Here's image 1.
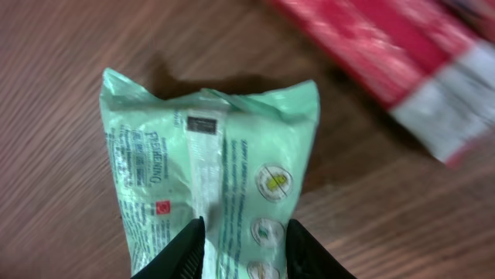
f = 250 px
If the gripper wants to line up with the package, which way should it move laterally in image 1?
Right
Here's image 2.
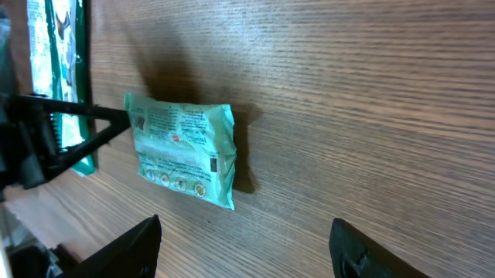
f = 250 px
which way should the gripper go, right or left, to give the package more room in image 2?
Right
